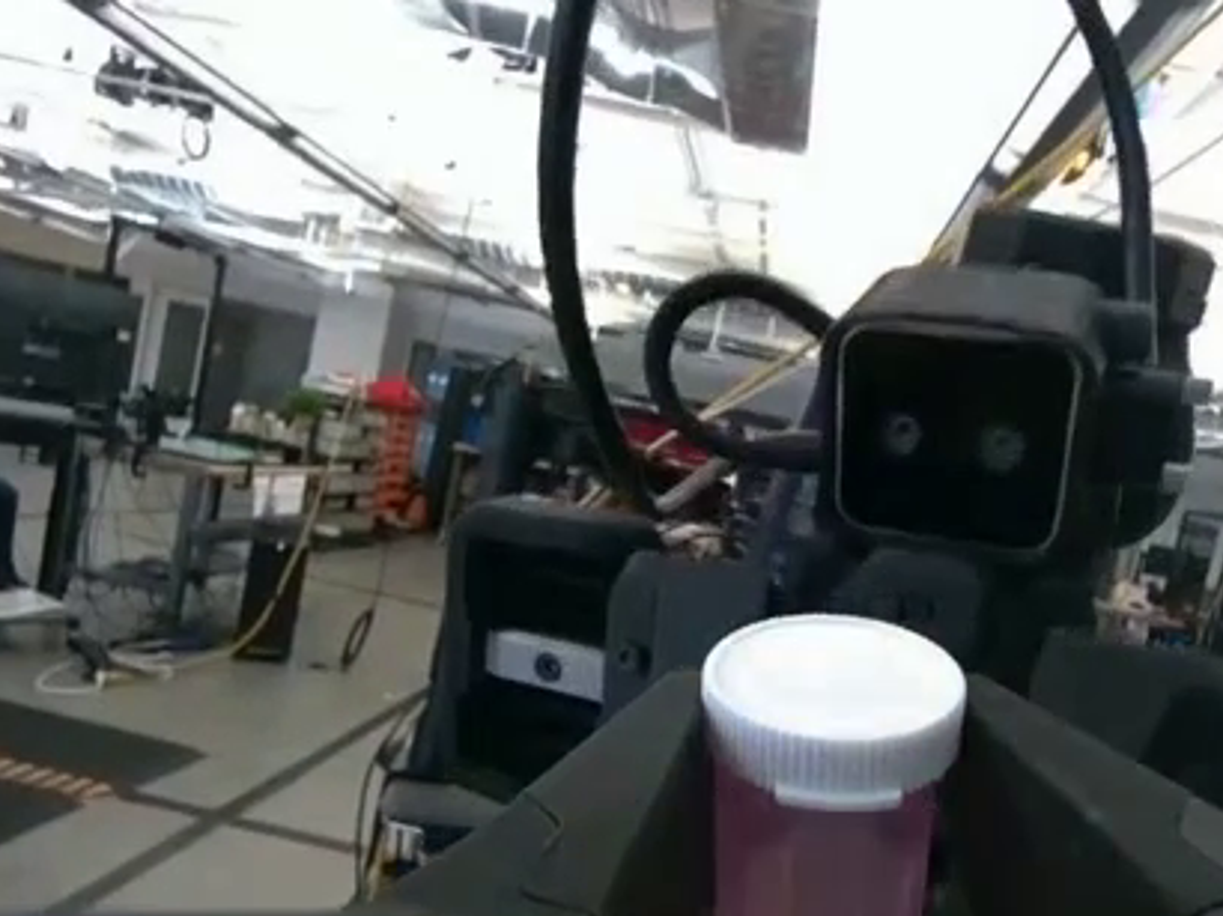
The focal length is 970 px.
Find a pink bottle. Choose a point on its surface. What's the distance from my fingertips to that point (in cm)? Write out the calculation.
Where the fingertips would meet: pixel (828, 714), depth ~ 11.0 cm
Pink bottle: pixel (833, 687), depth ~ 9.6 cm
Forward = object depth - fingertip depth = 9.6 - 11.0 = -1.4 cm
Right of the fingertips ~ -0.1 cm
Down from the fingertips ~ -0.5 cm
Total distance = sqrt(forward**2 + right**2 + down**2) = sqrt((-1.4)**2 + (-0.1)**2 + (-0.5)**2) = 1.5 cm
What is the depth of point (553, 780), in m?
0.078
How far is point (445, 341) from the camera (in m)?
5.155
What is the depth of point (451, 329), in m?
5.160
